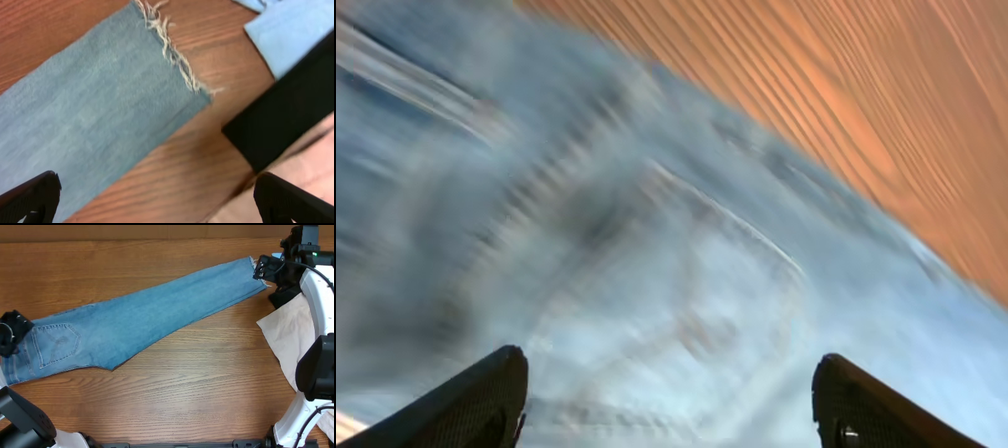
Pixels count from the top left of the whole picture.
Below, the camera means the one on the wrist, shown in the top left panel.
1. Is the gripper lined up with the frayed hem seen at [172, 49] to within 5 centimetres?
Yes
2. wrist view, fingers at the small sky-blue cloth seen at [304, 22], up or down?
Up, in the image.
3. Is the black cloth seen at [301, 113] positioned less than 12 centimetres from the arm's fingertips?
No
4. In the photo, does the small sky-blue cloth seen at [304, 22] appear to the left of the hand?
No
